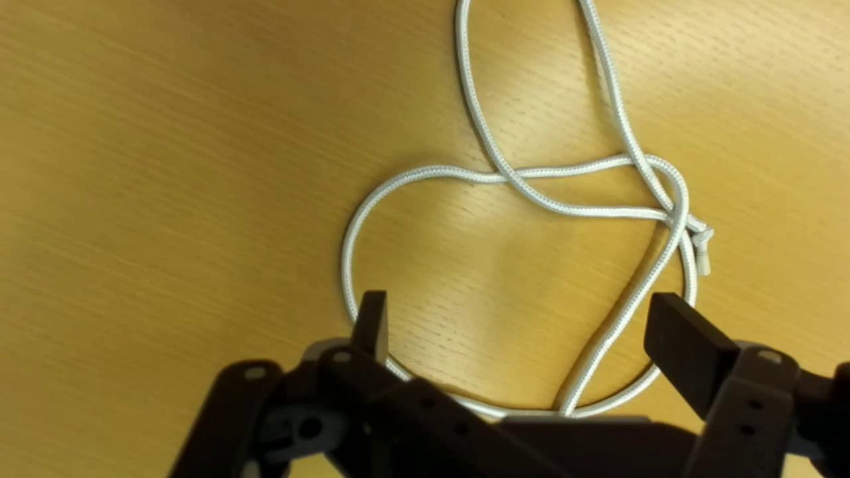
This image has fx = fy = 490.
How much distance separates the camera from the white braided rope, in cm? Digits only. 28.5
